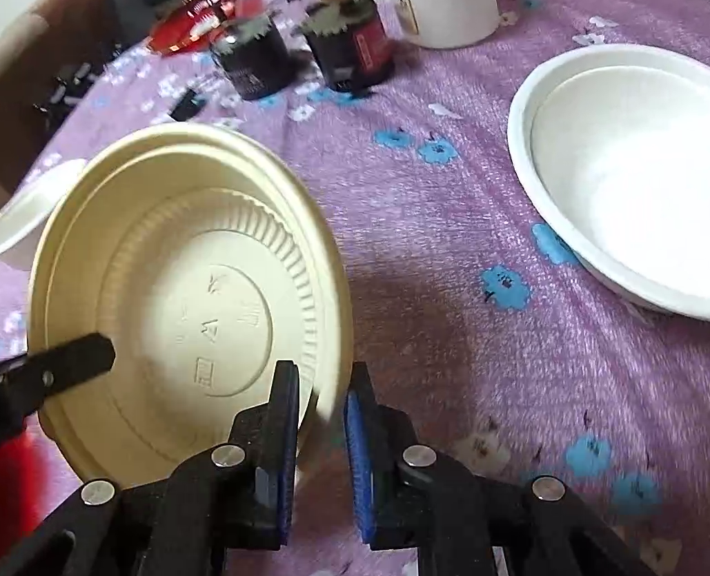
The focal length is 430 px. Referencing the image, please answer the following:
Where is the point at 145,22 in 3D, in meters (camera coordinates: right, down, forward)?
(-0.746, -0.972, 1.186)

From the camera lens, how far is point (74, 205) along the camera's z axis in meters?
0.15

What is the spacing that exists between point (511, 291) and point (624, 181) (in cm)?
8.8

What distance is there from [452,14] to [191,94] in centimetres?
23.9

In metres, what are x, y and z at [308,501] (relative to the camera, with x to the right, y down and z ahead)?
(-0.017, 0.090, 0.161)

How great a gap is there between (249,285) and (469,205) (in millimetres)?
117

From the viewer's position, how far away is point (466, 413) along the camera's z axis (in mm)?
163

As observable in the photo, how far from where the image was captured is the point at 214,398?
0.546ft

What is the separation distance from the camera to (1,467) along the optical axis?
0.638 feet

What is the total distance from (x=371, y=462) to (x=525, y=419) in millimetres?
98

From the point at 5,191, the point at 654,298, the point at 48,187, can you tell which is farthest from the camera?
the point at 5,191

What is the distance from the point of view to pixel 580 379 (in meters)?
0.15

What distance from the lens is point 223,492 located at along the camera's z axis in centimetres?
7.4

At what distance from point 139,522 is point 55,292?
0.13 meters

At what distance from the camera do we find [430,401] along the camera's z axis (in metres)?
0.17

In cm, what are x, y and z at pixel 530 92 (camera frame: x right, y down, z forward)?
(8.0, -8.5, 16.3)

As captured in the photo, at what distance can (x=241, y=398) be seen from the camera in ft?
0.53

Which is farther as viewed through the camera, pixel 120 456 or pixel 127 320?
pixel 127 320

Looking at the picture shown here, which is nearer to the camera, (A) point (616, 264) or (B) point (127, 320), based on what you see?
(A) point (616, 264)

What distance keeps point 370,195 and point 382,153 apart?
0.03 meters

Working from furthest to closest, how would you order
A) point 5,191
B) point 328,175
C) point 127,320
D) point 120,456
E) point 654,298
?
point 5,191 → point 328,175 → point 127,320 → point 120,456 → point 654,298

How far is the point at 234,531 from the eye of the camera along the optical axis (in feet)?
0.23

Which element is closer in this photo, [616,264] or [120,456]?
[616,264]
